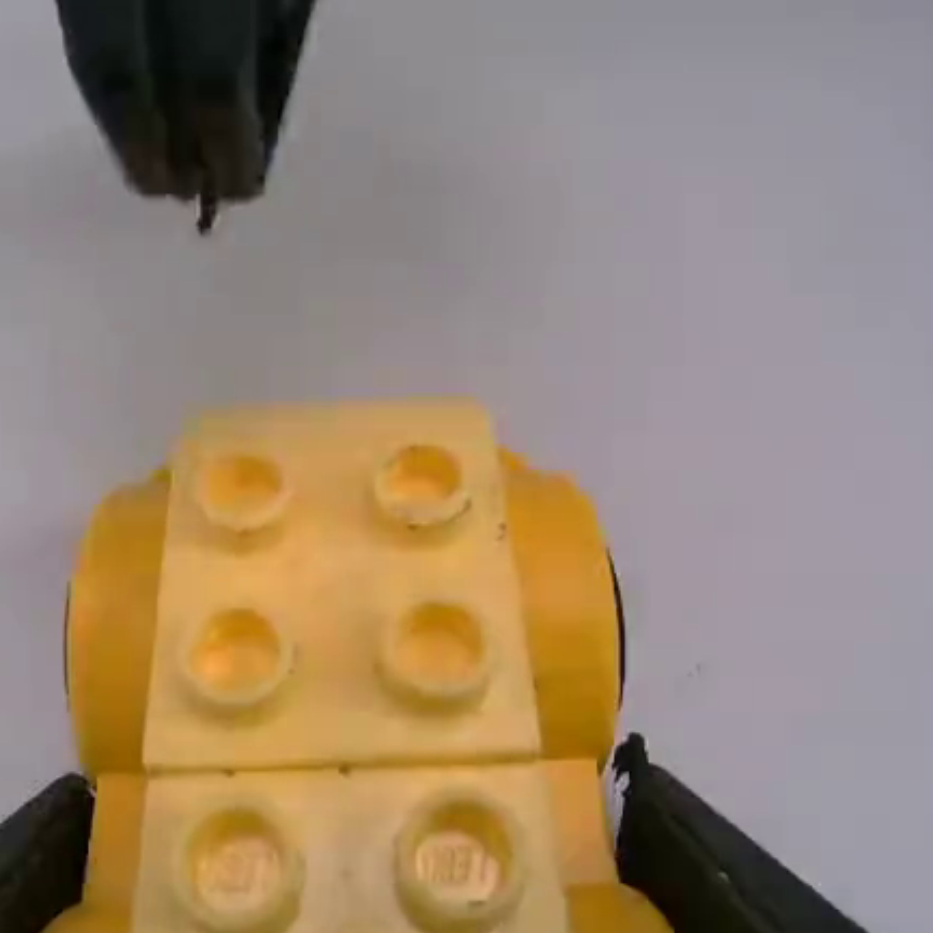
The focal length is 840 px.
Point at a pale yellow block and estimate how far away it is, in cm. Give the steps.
Position in the image: (322, 524)
Opposite edges: (162, 592), (515, 578)
Size in pixels = sqrt((515 - 162)**2 + (592 - 578)**2) = 353 px
True size ~ 2.9 cm
Depth = focal length * true size / size in pixels = 840 * 2.9 / 353 = 6.9 cm
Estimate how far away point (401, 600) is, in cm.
6.7
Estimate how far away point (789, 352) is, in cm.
14.9
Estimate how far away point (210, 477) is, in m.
0.072
